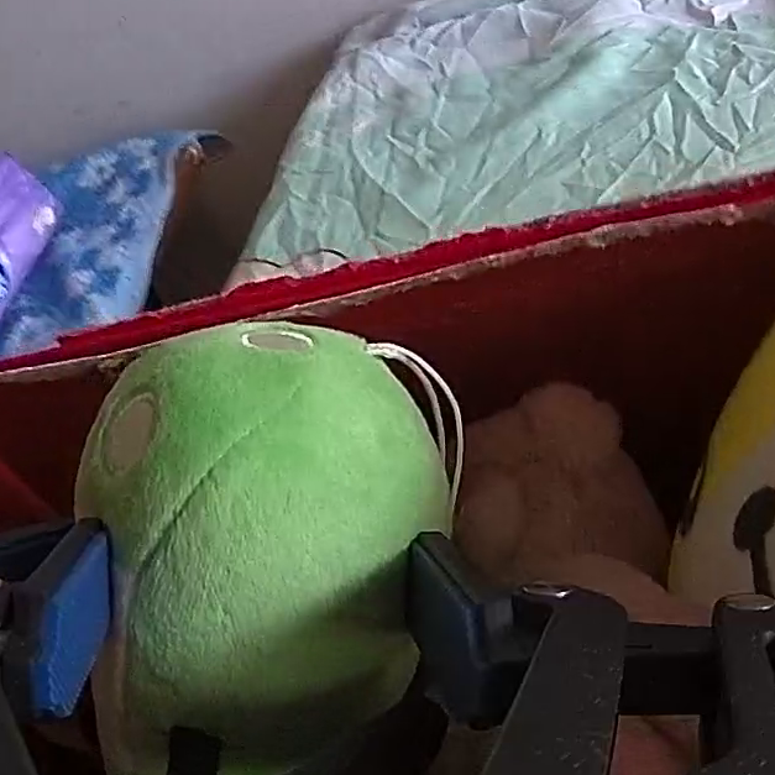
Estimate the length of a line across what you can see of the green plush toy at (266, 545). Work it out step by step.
Physical span ≈ 6.9 cm
Edge pixels: (245, 323), (289, 771)
Span in pixels = √((289 - 245)² + (771 - 323)²) = 450 px
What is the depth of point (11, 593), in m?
0.100
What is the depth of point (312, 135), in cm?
50.7
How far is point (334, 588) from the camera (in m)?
0.124
